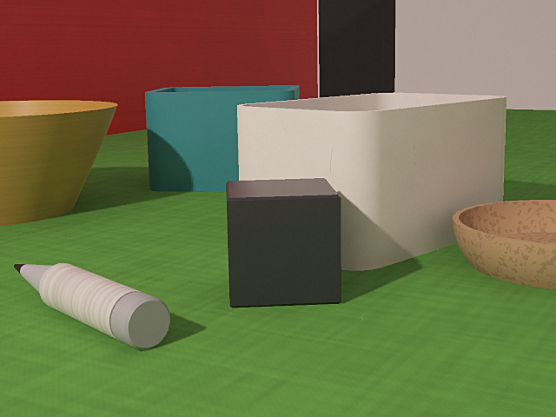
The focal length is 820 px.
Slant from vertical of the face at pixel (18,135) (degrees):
25
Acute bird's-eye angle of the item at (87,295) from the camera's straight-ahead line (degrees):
41
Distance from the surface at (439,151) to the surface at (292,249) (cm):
12
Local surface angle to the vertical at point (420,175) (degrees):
0
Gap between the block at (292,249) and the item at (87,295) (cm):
4
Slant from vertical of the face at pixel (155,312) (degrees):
0
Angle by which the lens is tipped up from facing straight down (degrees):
79
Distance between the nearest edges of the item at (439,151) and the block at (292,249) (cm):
1
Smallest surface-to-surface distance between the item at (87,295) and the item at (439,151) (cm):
11
